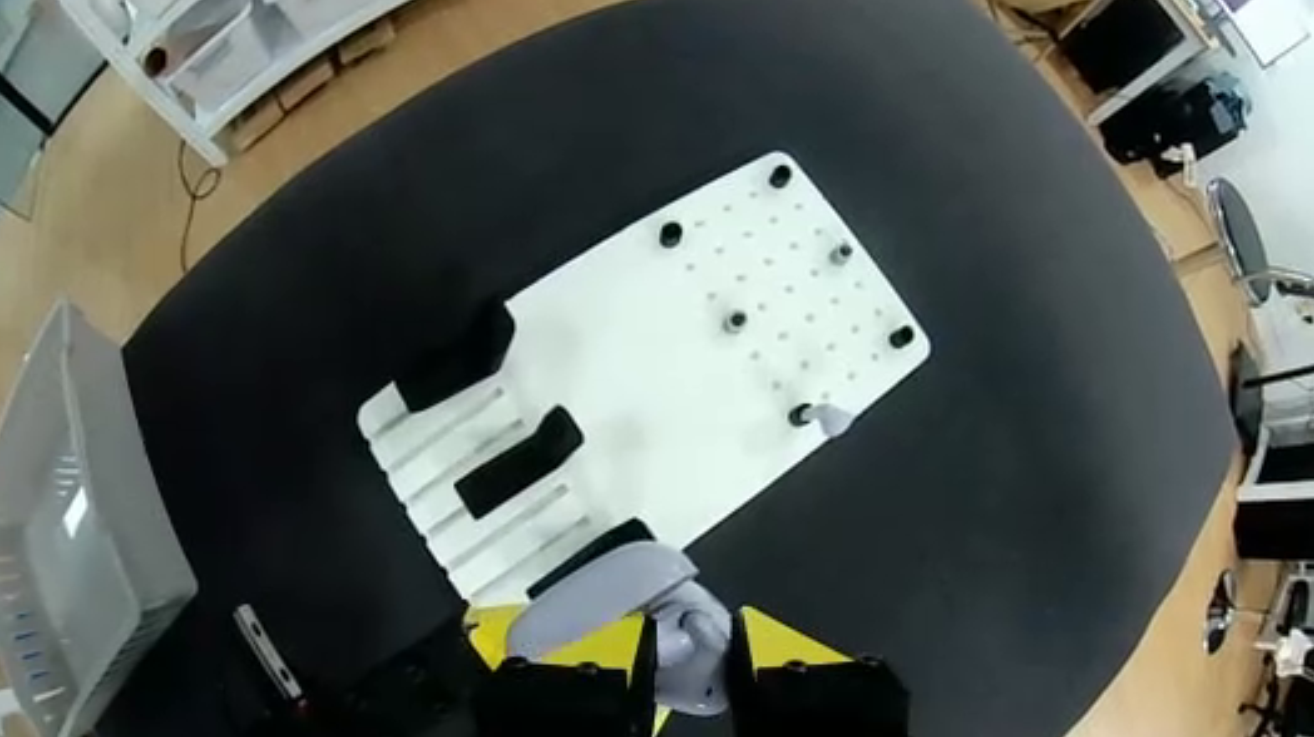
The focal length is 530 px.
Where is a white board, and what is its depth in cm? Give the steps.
Position in the image: (683, 397)
Edge pixels: (559, 272), (729, 514)
Span in pixels = √((729 − 559)² + (514 − 272)²) = 296 px
Physical span ≈ 15.6 cm
Distance from the camera = focal length × physical span / span in pixels = 530 × 15.6 / 296 = 27.9 cm
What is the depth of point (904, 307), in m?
0.302
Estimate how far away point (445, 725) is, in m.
0.232
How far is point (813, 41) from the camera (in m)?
0.326
